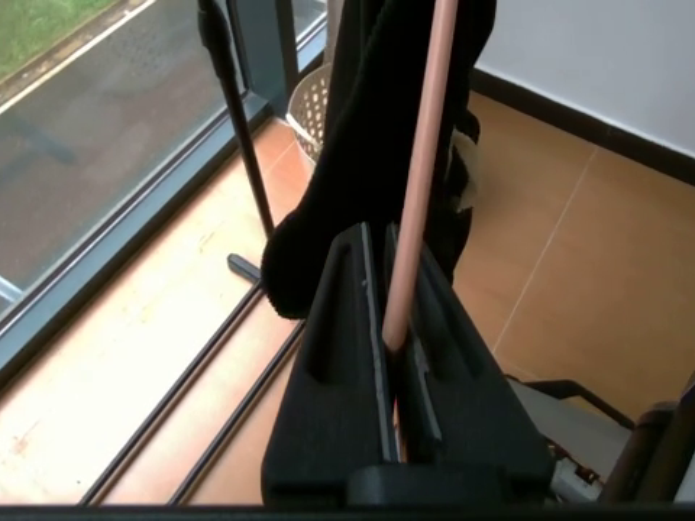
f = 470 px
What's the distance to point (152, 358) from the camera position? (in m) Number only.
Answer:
1.24
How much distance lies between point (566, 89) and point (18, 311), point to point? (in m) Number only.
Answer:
1.73
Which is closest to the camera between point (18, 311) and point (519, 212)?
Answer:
point (18, 311)
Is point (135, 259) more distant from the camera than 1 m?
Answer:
Yes.
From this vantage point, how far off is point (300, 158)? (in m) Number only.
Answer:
1.55
